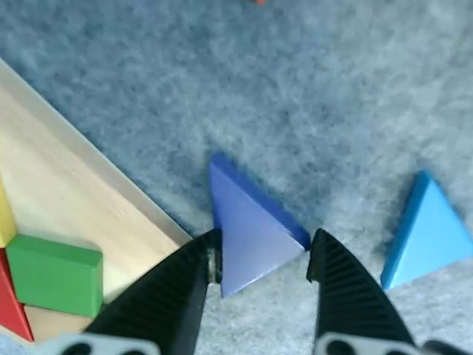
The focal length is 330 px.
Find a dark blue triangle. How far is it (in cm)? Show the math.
Position in the image: (261, 236)
Endpoints: (214, 225), (291, 217)
Size in pixels = √((291 − 214)² + (225 − 217)²) = 77 px
Physical size ≈ 2.8 cm
Distance from the camera = focal length × physical size / size in pixels = 330 × 2.8 / 77 = 12.0 cm
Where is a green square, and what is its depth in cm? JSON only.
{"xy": [56, 276], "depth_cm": 13.7}
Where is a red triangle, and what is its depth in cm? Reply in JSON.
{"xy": [13, 319], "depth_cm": 15.6}
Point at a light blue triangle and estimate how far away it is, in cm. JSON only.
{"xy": [432, 239], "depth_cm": 11.2}
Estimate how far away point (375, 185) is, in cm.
11.2
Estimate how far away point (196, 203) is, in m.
0.122
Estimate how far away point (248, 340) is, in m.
0.167
